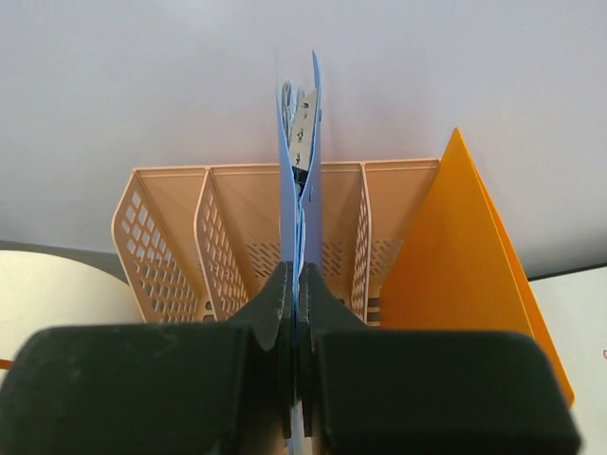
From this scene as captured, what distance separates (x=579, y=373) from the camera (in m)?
0.41

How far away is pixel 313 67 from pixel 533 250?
1.241 ft

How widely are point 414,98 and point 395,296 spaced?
0.25 m

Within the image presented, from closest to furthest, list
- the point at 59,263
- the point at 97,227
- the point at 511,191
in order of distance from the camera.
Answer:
the point at 59,263 < the point at 511,191 < the point at 97,227

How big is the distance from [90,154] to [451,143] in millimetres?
441

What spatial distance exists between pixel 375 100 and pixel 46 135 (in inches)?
16.19

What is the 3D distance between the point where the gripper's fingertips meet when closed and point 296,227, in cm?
2.1

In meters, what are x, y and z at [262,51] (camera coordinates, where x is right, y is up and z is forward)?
(-0.040, 0.162, 0.342)

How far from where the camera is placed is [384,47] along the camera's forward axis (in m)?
0.32

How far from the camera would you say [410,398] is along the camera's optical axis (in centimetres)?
3.1

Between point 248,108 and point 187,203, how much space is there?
12.9 cm

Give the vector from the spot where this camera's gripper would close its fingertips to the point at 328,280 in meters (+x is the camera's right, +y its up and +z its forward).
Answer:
(0.037, -0.059, 0.393)

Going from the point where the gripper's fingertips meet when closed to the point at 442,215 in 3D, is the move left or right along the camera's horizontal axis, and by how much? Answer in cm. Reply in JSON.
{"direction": "right", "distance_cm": 13.4}

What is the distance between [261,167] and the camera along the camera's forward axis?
384mm

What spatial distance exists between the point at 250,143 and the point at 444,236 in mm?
234

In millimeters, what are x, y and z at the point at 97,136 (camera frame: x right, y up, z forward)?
(-258, 112, 457)

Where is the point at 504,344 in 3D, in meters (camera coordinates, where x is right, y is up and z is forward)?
(0.018, -0.011, 0.034)

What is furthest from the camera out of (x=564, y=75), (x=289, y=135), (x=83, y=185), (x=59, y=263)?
(x=83, y=185)

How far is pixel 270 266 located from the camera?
52.7 centimetres

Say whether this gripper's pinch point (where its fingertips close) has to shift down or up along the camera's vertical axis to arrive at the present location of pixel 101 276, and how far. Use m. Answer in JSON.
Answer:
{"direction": "down", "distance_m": 0.033}

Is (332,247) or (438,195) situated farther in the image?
(332,247)

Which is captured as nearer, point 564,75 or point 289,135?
point 289,135

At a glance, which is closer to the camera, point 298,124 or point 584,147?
point 298,124

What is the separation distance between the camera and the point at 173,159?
1.534 feet

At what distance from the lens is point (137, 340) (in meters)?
0.03

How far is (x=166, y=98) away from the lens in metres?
0.40

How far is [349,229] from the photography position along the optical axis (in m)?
0.45
